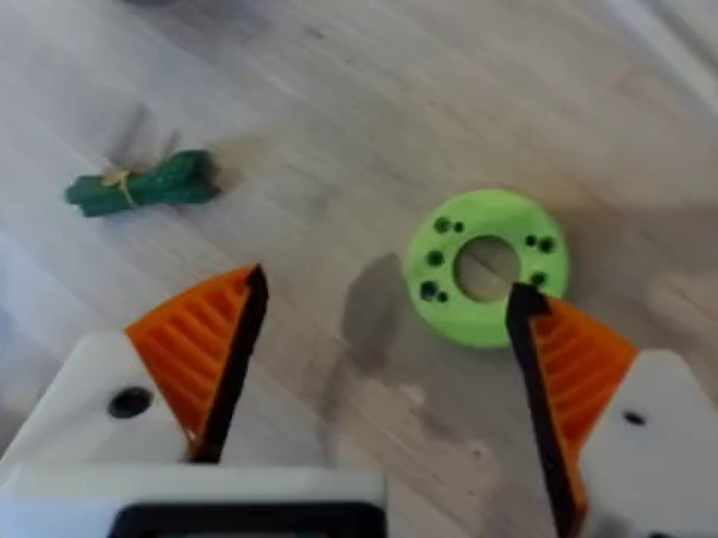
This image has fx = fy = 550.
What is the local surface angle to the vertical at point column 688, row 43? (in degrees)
66

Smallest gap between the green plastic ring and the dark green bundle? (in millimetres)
132

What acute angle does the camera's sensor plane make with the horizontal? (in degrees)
15

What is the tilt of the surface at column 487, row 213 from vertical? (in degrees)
89

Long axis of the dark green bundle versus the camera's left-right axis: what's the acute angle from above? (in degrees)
10

